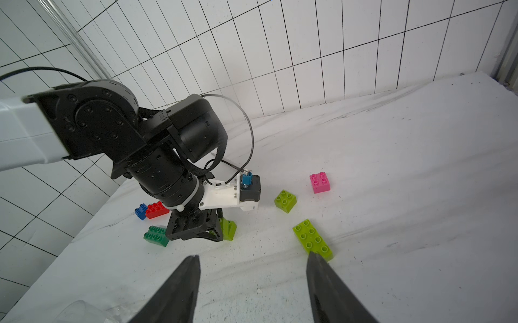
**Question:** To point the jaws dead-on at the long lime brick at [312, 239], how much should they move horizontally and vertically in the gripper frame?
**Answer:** Right: 9 cm / down: 15 cm

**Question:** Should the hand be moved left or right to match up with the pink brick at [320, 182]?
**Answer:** Right

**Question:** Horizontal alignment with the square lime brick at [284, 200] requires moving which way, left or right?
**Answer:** Right

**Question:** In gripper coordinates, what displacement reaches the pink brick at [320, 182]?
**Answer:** Right: 13 cm / down: 11 cm / forward: 25 cm

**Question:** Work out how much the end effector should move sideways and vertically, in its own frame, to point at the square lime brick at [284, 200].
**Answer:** Right: 6 cm / down: 14 cm

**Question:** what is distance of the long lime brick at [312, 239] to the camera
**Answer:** 29 cm

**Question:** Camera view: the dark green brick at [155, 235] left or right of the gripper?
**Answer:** Left

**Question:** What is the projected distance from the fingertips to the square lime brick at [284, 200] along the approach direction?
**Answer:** 23 cm

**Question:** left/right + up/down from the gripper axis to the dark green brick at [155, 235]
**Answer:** Left: 22 cm / down: 24 cm

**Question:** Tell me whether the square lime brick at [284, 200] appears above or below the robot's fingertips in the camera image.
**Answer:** Above

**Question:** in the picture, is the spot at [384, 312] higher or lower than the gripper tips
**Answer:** Lower

